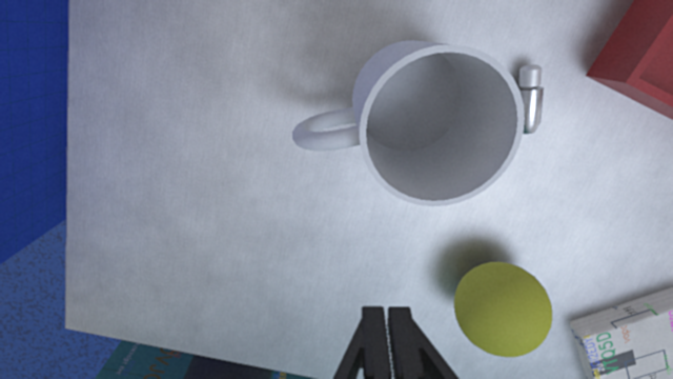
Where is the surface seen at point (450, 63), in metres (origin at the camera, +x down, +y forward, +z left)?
(-0.081, 0.256, -0.074)

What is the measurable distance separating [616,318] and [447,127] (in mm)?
215

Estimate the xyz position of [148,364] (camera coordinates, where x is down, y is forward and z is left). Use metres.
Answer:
(0.219, 0.494, 0.235)

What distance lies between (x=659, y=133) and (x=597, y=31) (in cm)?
8.9

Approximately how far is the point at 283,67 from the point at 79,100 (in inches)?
5.57

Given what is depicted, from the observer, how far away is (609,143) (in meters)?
0.28

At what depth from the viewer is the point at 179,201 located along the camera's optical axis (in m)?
0.30

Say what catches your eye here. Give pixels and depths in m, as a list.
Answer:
- plug [531, 96]: 0.251 m
- mug [427, 121]: 0.270 m
- box [628, 339]: 0.317 m
- ball [503, 310]: 0.260 m

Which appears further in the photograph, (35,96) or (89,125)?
(35,96)

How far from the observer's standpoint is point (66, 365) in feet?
3.75

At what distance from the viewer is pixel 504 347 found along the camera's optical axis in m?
0.27

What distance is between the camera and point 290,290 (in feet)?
1.07

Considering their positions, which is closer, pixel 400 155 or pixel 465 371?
pixel 400 155

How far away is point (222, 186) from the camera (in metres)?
0.29

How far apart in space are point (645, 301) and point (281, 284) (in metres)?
0.30

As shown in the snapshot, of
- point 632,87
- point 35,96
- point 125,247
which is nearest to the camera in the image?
point 632,87

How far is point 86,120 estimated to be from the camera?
274mm

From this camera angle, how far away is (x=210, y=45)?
25.6 centimetres
